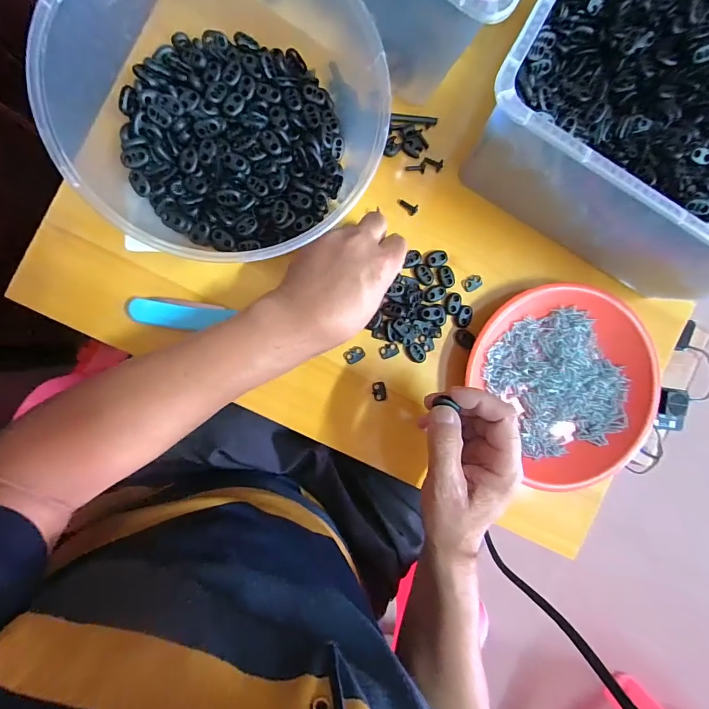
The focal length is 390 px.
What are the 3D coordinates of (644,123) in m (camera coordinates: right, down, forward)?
(0.252, -0.201, 0.340)

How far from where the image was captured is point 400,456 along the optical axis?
0.38 metres

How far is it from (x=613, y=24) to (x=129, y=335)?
19.83 inches

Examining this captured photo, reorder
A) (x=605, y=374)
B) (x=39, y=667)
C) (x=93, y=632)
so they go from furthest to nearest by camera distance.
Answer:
(x=605, y=374) → (x=93, y=632) → (x=39, y=667)

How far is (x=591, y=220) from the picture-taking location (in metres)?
0.36

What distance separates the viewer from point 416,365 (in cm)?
38.0

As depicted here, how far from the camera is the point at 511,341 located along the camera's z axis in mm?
383

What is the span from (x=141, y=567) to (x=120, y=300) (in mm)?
219

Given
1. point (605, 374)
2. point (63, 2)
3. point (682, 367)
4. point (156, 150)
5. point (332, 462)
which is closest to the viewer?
point (63, 2)

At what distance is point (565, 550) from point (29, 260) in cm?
58.5

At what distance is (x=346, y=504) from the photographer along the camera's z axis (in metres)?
0.46

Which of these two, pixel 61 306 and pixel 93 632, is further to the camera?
pixel 61 306

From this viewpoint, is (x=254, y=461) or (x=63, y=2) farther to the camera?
(x=254, y=461)

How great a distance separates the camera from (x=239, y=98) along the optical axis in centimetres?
33.3

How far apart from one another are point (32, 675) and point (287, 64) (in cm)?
43.1

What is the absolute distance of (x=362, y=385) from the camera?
378mm

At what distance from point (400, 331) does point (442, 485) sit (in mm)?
147

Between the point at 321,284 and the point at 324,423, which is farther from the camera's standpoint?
the point at 324,423

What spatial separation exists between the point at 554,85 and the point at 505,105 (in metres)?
0.16

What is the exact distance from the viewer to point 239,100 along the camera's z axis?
333mm

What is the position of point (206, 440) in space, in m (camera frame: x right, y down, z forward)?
(-0.149, 0.086, 0.394)

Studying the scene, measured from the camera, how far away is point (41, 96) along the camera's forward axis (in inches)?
9.92

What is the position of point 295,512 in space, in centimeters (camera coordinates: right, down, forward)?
(-5.6, 15.1, 37.5)
